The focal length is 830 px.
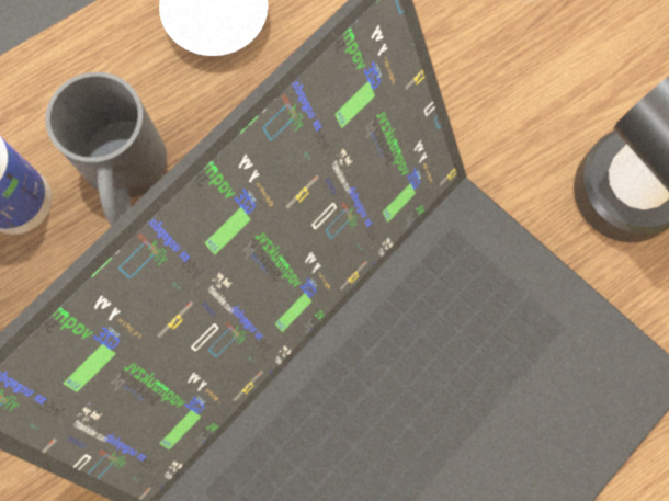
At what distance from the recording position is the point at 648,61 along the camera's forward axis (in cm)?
66.8

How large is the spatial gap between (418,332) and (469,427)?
0.253 feet

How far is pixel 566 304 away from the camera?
609mm

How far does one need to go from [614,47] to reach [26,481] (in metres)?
0.56

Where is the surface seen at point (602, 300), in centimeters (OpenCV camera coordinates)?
(20.0, 3.8, 60.9)

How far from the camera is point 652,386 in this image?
594mm

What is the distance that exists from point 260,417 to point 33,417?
179mm

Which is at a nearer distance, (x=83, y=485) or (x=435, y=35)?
(x=83, y=485)

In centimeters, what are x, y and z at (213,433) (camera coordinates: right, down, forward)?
(-8.5, 12.8, 57.8)

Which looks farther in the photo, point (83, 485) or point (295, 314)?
point (295, 314)

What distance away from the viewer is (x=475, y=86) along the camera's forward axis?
0.66 meters

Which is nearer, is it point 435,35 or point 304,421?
point 304,421

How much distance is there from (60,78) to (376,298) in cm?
30.6

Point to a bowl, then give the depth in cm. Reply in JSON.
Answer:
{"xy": [213, 7], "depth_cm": 67.5}

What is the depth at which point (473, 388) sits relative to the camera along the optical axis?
1.945 ft

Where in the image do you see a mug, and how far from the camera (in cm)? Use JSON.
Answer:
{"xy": [100, 131], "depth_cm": 64.9}

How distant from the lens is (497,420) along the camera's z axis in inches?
23.17

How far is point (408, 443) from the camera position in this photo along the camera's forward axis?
58.4 centimetres

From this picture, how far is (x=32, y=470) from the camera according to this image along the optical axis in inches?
23.33

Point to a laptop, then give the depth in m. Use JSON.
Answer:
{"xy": [328, 346], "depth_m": 0.601}
